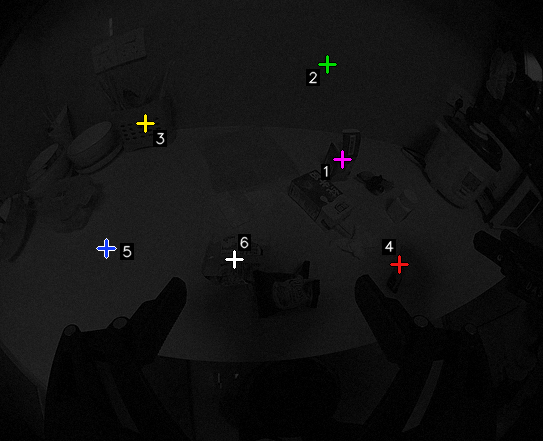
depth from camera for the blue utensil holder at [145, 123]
About 40.1 cm
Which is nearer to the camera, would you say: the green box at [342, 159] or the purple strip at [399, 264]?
The purple strip
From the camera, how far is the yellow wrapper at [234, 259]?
About 28.8 cm
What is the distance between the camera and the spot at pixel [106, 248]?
About 29.2 cm
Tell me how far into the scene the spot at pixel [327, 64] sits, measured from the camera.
About 38.6 cm
